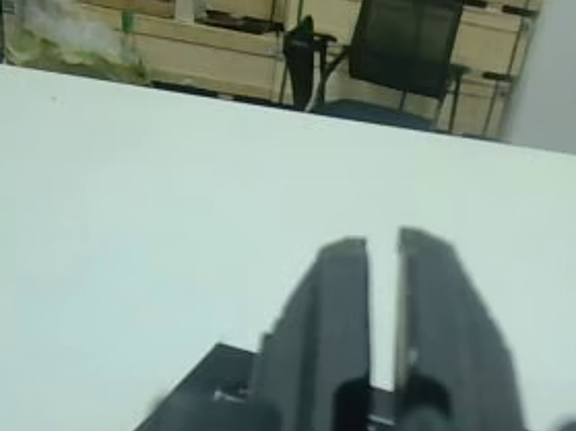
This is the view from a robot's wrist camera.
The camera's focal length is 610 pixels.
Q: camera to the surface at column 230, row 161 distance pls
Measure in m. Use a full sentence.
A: From where the picture was taken, the surface at column 230, row 161 is about 0.437 m away.
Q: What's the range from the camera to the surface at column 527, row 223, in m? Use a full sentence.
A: The surface at column 527, row 223 is at a depth of 0.391 m.
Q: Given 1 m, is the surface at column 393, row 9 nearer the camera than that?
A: no
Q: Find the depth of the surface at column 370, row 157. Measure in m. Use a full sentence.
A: From the lens, the surface at column 370, row 157 is about 0.486 m away.
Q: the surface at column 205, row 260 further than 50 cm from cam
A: no
